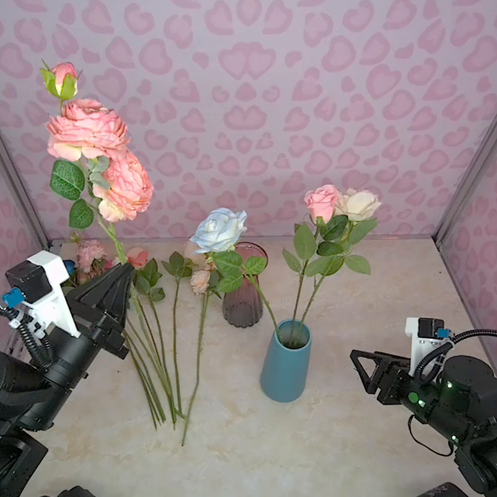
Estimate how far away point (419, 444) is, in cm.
62.3
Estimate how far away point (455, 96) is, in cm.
93.9
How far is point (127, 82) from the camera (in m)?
0.922
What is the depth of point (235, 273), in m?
0.658
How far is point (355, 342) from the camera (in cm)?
100.8
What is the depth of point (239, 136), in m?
1.017
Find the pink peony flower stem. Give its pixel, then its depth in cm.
(90, 251), 104.6 cm
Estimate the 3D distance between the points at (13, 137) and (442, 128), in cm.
103.5
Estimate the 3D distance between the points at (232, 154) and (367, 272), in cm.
50.6
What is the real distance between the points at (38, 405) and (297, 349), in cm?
46.5
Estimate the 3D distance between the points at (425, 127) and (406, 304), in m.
0.441
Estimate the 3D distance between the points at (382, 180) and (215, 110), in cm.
49.0
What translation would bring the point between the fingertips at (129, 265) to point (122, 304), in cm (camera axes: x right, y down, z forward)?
-0.6, 4.7, -1.0
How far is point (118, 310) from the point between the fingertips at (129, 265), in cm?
5.6
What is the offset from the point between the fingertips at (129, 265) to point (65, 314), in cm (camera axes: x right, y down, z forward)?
-4.8, 5.2, -8.3
